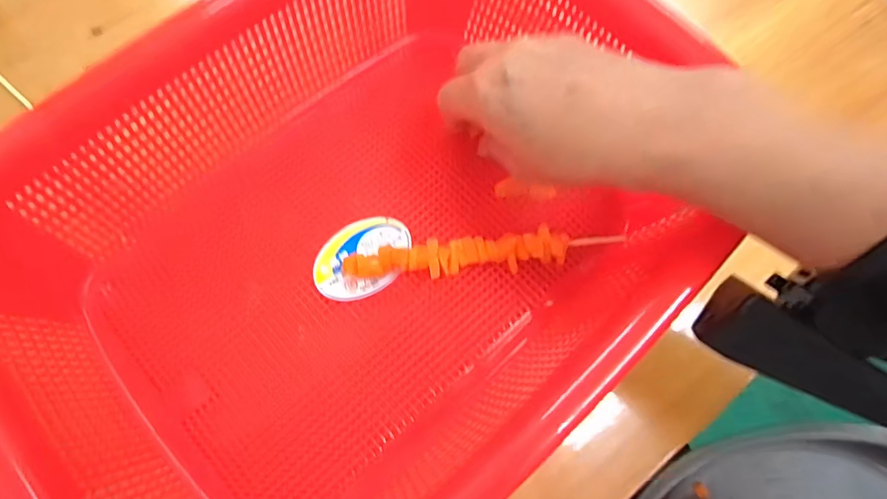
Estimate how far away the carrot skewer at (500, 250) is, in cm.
25.2
